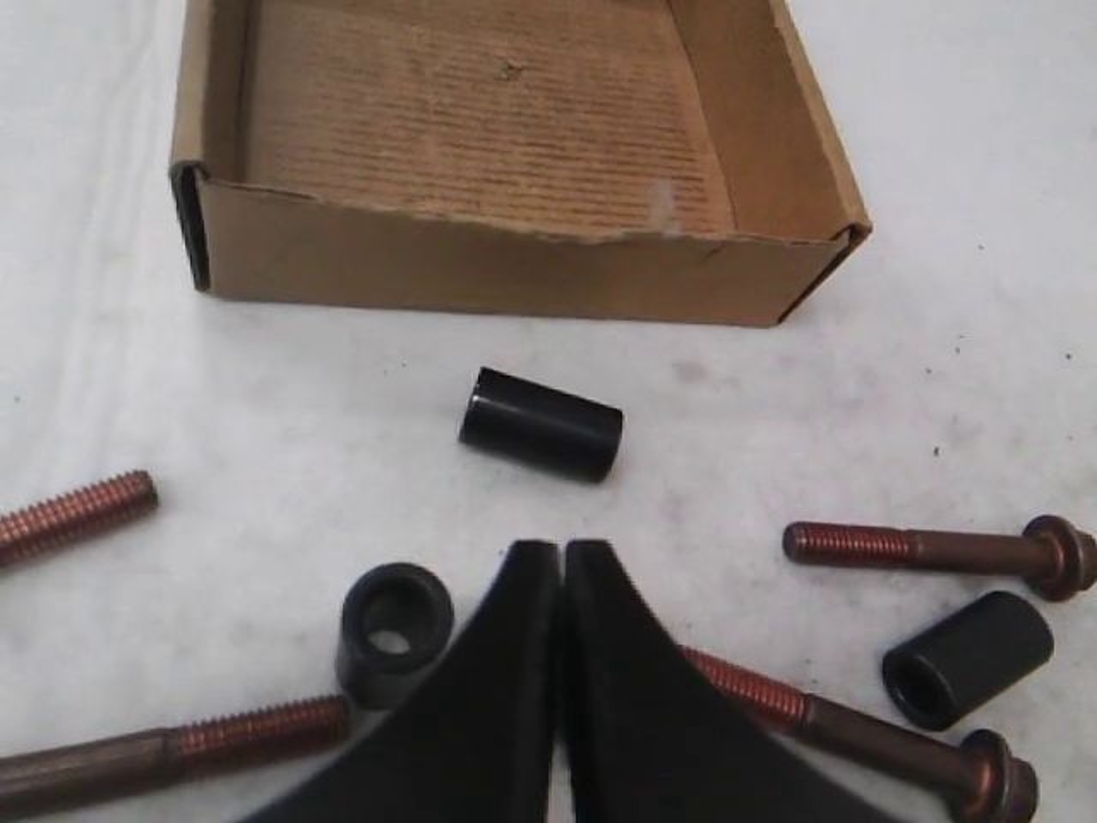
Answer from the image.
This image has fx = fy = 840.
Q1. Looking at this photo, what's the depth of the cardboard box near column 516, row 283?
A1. 0.20m

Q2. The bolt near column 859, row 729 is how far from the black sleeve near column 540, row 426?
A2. 0.09m

